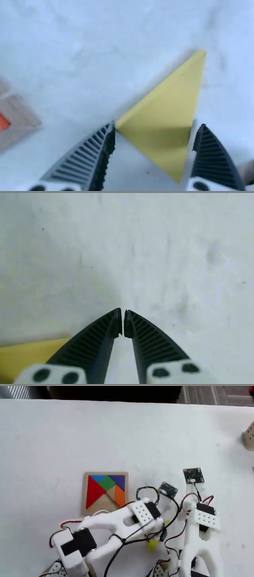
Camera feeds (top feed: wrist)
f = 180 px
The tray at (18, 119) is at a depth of 11.6 centimetres.
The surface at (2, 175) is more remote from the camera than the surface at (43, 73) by 2.9 centimetres.
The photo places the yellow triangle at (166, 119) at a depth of 11.1 centimetres.
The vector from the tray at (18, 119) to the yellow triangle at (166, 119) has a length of 9.5 centimetres.
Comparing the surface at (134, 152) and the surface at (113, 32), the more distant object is the surface at (134, 152).
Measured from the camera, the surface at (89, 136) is 10.1 centimetres away.
